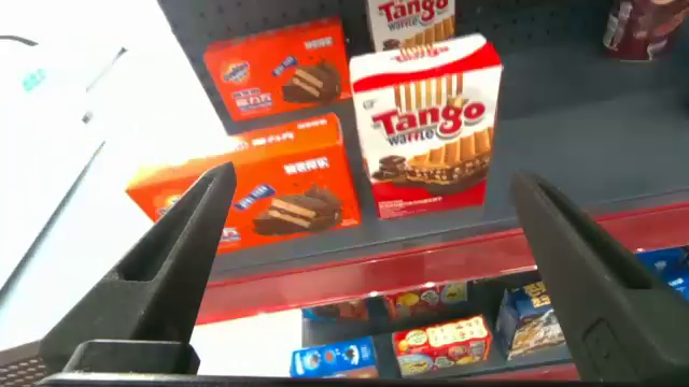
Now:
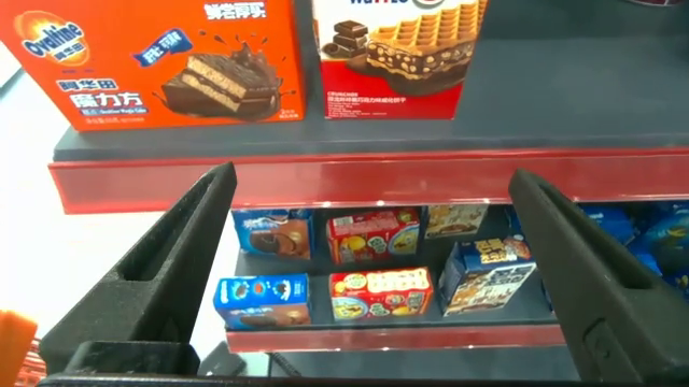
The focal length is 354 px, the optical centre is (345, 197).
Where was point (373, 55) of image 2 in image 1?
[411, 174]
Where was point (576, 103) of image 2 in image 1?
[586, 172]
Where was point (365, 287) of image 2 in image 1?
[427, 342]
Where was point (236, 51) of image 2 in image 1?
[307, 189]
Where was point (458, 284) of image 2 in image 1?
[515, 329]
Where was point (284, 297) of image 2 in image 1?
[354, 361]
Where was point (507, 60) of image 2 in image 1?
[519, 140]
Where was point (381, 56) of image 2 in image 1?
[418, 173]
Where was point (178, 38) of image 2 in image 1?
[265, 189]
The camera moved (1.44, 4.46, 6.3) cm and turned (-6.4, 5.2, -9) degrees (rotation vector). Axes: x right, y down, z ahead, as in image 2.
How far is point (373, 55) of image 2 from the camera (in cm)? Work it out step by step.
In image 1: (411, 174)
Lens distortion: small
Without the rotation = (411, 174) rotated by (6.4, -5.2, 9) degrees = (385, 143)
Shift in y = 143 - 55 = 88 px
Pixels from centre = 143 - 197 = -54 px
Depth = (focal length * move down - pixels from centre * move ahead) / shift = (354 * 4.46 - (-54) * 6.3) / 88 = (1578.84 - (-340.2)) / 88 = 1919.04 / 88 = 21.8 cm
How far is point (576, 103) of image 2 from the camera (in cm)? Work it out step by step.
In image 1: (586, 172)
Lens distortion: small
Without the rotation = (586, 172) rotated by (6.4, -5.2, 9) degrees = (547, 168)
Shift in y = 168 - 103 = 65 px
Pixels from centre = 168 - 197 = -29 px
Depth = (focal length * move down - pixels from centre * move ahead) / shift = (354 * 4.46 - (-29) * 6.3) / 65 = (1578.84 - (-182.7)) / 65 = 1761.54 / 65 = 27.1 cm
